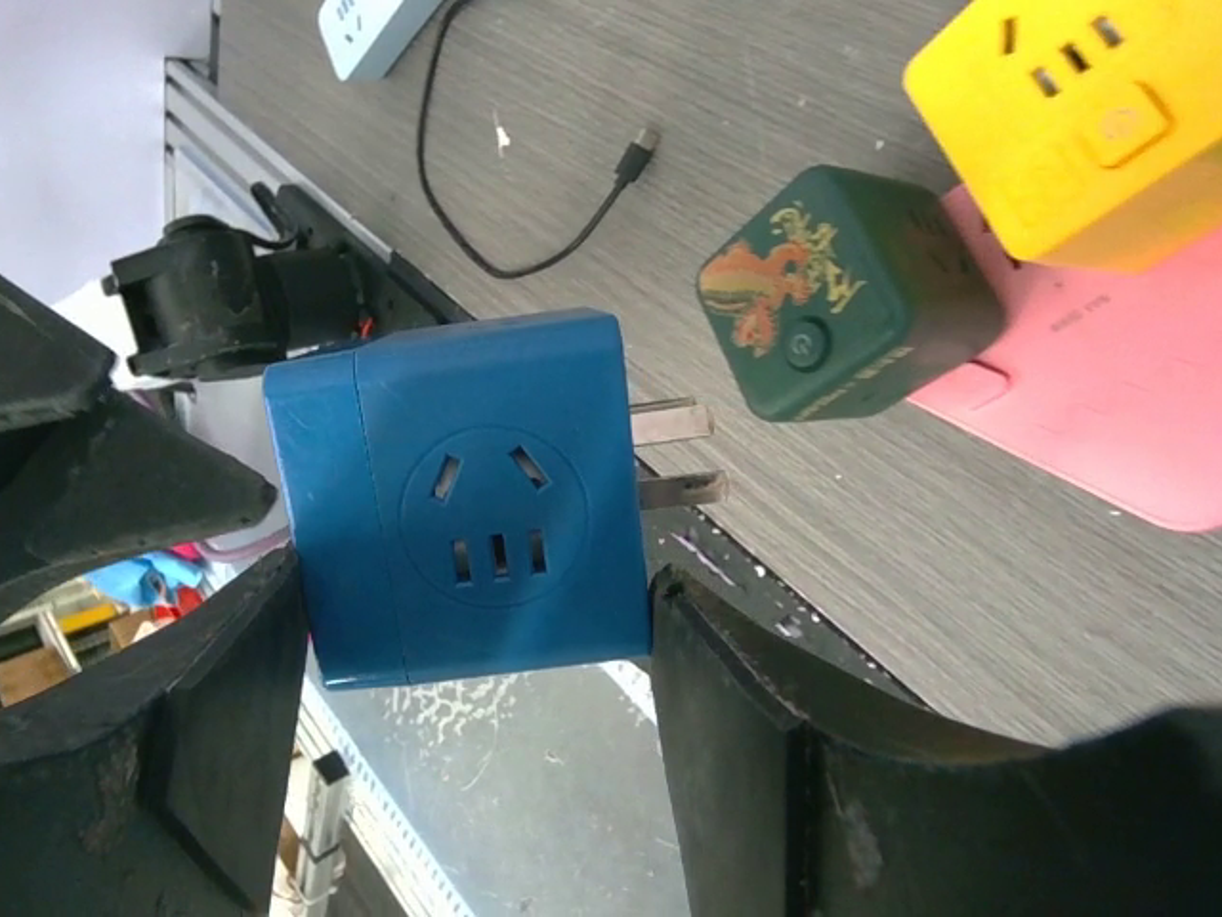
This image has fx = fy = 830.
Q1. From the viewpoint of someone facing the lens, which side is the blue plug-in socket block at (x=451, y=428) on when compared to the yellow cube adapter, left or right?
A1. right

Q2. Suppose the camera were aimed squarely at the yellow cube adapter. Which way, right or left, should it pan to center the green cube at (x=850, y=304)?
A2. left

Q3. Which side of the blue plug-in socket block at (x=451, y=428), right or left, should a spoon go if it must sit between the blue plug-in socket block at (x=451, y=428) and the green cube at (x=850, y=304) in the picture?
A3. right

